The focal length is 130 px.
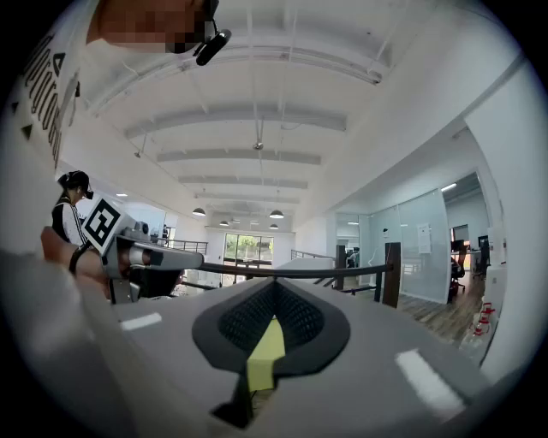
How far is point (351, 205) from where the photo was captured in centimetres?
403.5

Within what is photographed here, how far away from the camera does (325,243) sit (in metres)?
3.71

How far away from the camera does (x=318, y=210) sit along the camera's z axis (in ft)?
12.59

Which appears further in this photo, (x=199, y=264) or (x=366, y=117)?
(x=366, y=117)

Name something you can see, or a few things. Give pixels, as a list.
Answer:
- green table [266, 354]

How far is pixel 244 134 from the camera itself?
290.2 cm

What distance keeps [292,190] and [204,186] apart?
3.85 metres

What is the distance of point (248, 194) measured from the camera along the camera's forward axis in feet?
19.45

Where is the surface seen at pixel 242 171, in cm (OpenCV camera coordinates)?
(-122.2, -158.0, 445.3)

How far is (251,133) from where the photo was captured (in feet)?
9.35

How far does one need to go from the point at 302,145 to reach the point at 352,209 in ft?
8.67

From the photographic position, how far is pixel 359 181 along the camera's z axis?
1944 millimetres

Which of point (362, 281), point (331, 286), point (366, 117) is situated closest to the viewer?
point (366, 117)

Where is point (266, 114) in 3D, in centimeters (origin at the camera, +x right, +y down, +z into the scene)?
(-19.9, -201.8, 219.6)

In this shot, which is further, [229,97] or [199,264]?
[229,97]

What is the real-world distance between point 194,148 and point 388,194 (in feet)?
19.37

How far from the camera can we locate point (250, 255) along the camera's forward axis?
20.356ft

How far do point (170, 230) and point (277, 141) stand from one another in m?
6.40
